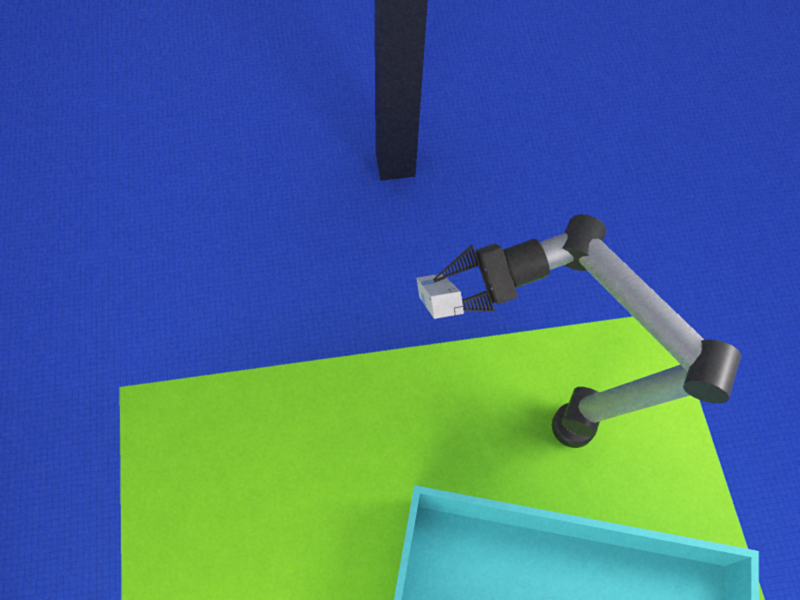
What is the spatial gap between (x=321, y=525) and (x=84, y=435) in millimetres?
1060

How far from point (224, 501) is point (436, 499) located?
40.5 centimetres

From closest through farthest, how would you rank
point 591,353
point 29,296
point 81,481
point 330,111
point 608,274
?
point 608,274 < point 591,353 < point 81,481 < point 29,296 < point 330,111

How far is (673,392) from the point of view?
1.24 meters

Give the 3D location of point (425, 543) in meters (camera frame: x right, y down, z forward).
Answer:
(0.047, 0.450, 1.500)

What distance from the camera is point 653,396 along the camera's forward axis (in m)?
1.28

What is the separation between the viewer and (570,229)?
135.0cm

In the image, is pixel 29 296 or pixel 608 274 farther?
pixel 29 296

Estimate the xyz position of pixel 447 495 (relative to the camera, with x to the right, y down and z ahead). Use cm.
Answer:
(8.3, 34.2, 142.2)

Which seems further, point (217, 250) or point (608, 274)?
point (217, 250)

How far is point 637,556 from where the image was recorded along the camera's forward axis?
1.50 meters

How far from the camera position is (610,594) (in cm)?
146.9

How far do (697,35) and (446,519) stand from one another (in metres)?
2.23

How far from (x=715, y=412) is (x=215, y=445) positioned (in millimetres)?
1485

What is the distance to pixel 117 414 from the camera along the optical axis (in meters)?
2.30

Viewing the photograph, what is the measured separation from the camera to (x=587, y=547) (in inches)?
59.19

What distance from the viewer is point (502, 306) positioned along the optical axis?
2475 mm

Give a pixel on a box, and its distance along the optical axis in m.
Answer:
(440, 296), 1.255 m
